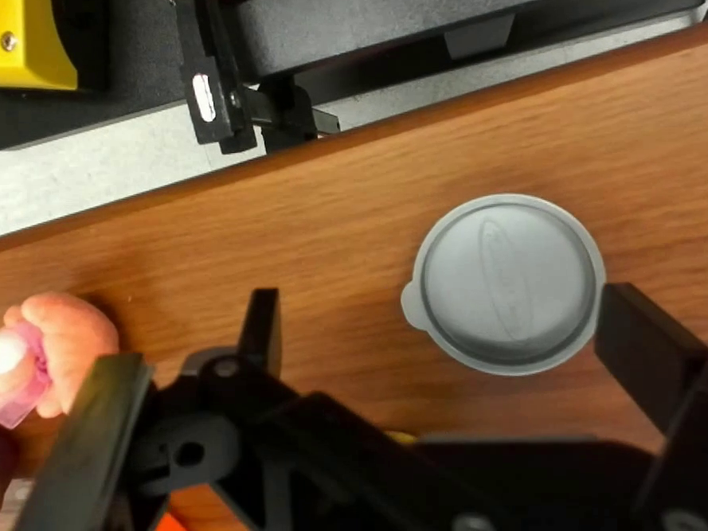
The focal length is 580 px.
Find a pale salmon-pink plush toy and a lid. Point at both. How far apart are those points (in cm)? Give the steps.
Pale salmon-pink plush toy: at (76, 329), depth ≈ 23.4 cm
Lid: at (505, 286), depth ≈ 20.9 cm
Gap across the image ≈ 16.5 cm
Depth gap = 23.4 - 20.9 = 2.5 cm
Total distance = √(gap across the image² + depth gap²) = √(16.5² + 2.5²) = 16.7 cm
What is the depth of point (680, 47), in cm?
18.6
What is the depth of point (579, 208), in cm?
20.0
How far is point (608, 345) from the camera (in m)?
0.16
